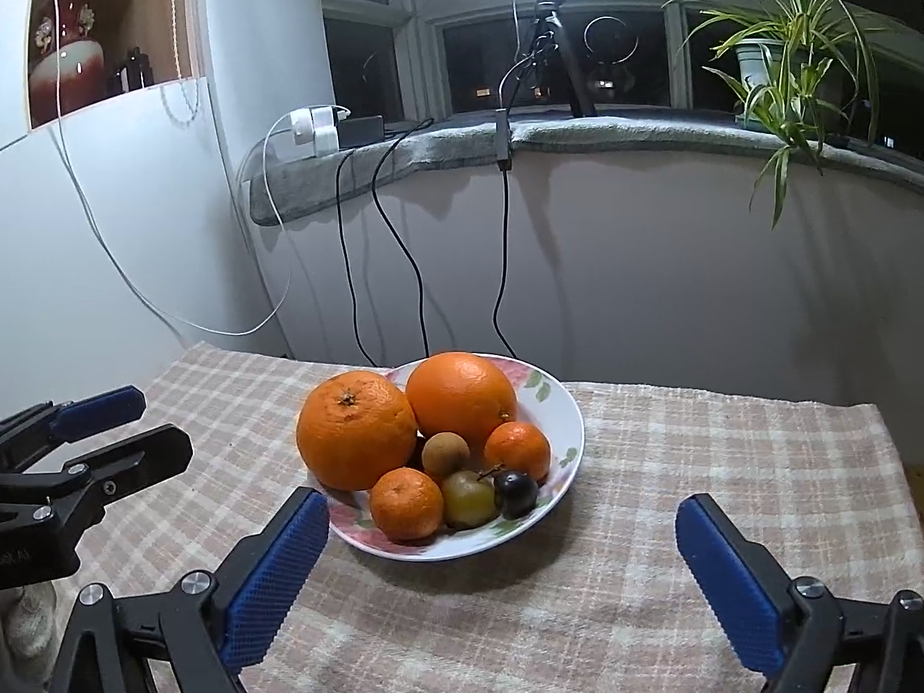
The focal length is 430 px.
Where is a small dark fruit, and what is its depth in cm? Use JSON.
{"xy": [516, 491], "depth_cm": 21.1}
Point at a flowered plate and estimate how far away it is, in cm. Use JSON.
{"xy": [547, 403], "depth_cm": 29.0}
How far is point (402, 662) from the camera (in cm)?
17.6
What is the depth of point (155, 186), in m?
0.400
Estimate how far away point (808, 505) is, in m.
0.212
